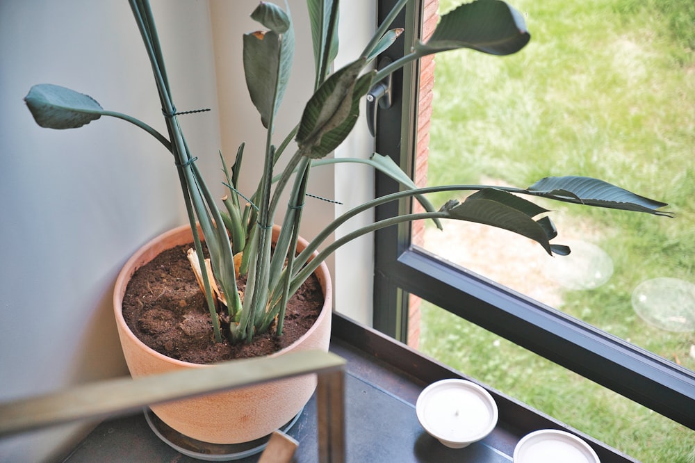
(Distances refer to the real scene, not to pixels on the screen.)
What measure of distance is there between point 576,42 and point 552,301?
67 centimetres

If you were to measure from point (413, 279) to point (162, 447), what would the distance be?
2.24 feet

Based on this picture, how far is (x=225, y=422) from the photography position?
1.05 metres

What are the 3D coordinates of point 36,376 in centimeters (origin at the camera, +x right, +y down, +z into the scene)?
(-55, 26, 111)

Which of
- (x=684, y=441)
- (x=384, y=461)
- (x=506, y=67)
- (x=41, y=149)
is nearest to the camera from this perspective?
(x=41, y=149)

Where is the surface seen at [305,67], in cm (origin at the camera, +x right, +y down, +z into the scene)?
(-8, -33, 126)

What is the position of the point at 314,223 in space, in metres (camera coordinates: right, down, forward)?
(-0.08, -0.02, 1.43)

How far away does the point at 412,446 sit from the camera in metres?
1.22

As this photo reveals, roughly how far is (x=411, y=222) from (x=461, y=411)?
477 millimetres

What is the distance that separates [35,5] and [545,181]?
0.80 meters

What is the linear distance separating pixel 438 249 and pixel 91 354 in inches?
36.4

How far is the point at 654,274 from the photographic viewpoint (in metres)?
1.49

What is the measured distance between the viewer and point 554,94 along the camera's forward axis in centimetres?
159

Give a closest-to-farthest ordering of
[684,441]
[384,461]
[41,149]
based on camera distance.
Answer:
[41,149] → [384,461] → [684,441]

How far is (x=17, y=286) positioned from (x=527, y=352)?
1.38m

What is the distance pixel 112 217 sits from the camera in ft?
3.88

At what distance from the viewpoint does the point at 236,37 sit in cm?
131

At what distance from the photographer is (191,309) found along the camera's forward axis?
120 cm

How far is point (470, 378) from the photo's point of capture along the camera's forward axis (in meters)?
1.31

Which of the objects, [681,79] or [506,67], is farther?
[506,67]

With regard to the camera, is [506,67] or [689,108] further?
[506,67]

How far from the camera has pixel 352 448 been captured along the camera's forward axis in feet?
3.98

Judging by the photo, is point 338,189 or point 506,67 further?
point 506,67
